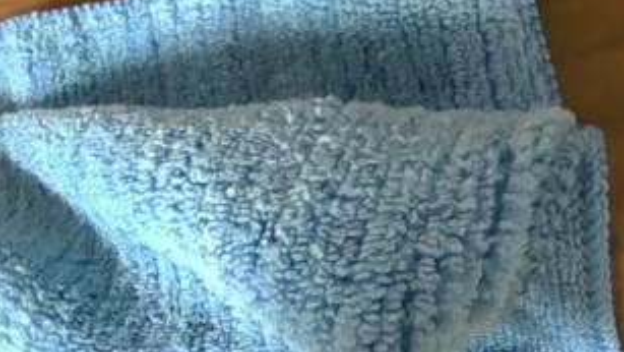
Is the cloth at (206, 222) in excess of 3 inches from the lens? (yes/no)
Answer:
yes
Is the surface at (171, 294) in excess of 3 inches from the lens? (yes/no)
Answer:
yes
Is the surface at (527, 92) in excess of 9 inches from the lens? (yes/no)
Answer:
no
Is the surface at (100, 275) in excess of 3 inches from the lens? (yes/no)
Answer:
yes
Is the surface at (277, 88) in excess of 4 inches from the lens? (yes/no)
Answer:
yes
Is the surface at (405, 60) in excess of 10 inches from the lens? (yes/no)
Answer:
no
